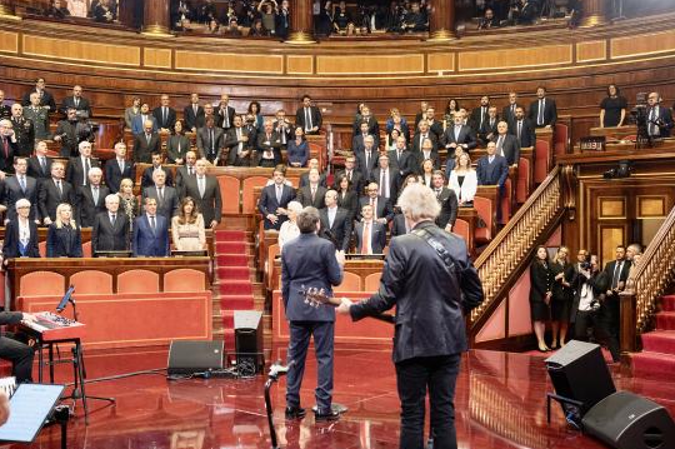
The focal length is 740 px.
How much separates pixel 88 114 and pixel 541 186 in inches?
236

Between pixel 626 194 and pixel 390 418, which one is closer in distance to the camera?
pixel 390 418

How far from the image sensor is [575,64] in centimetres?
1193

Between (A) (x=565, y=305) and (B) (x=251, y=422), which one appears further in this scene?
(A) (x=565, y=305)

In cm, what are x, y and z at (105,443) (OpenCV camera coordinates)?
(-121, 114, 386)

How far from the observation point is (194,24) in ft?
44.6

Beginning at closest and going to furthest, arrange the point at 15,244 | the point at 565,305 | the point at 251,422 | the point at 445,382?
the point at 445,382 → the point at 251,422 → the point at 15,244 → the point at 565,305

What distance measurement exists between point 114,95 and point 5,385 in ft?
33.8

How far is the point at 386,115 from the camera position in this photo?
12778mm

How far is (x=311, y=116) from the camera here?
441 inches

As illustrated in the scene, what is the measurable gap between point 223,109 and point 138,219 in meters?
3.89

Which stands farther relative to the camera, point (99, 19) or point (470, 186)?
point (99, 19)

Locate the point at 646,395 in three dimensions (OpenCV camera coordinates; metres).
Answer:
(2.12, 1.18, 5.14)

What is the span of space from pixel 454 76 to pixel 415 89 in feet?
2.23

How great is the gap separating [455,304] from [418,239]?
0.97 feet

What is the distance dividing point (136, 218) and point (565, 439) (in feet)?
15.5

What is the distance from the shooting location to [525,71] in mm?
12256

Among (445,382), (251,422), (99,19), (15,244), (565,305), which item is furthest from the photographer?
(99,19)

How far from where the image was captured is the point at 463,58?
12632 mm

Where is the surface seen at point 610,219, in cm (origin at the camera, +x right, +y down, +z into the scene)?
(328, -6, 897)

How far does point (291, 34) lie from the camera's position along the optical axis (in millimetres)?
13184

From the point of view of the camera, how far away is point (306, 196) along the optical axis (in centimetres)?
799

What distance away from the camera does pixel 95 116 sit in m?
11.6
